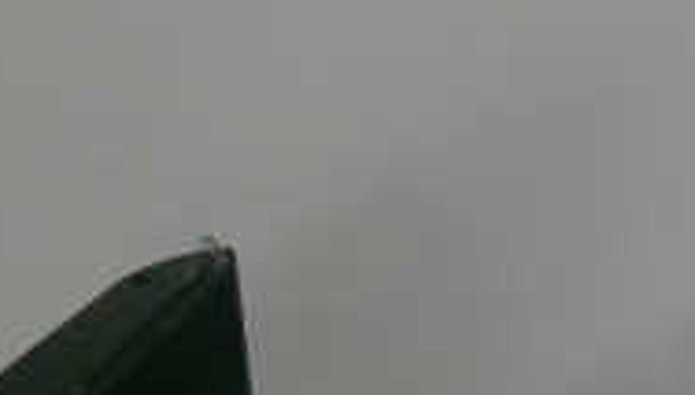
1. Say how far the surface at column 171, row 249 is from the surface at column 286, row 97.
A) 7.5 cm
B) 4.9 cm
B) 4.9 cm
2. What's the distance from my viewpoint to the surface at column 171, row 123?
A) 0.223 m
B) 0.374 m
A) 0.223 m
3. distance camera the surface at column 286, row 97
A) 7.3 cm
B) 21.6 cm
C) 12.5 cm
B) 21.6 cm
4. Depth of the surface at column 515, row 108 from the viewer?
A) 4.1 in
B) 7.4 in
B) 7.4 in
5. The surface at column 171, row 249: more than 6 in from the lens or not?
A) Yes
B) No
A) Yes
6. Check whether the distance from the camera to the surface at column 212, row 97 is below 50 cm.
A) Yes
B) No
A) Yes
